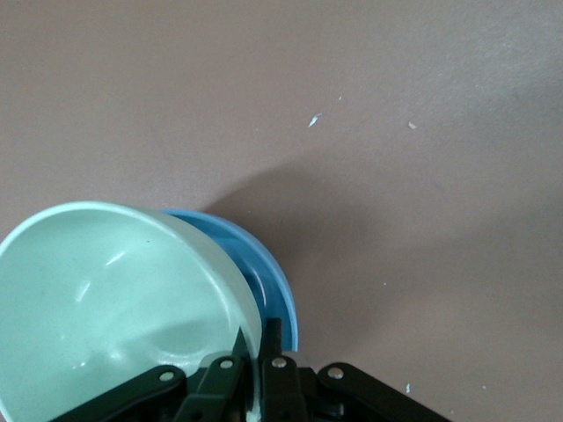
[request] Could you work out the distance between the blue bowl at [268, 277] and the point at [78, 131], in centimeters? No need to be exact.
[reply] 17 centimetres
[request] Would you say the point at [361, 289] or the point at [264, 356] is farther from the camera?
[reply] the point at [361, 289]
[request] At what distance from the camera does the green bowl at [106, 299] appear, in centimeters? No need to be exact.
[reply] 18 centimetres
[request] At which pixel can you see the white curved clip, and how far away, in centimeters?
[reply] I don't see any white curved clip in this image.
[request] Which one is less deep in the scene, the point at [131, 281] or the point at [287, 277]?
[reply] the point at [131, 281]
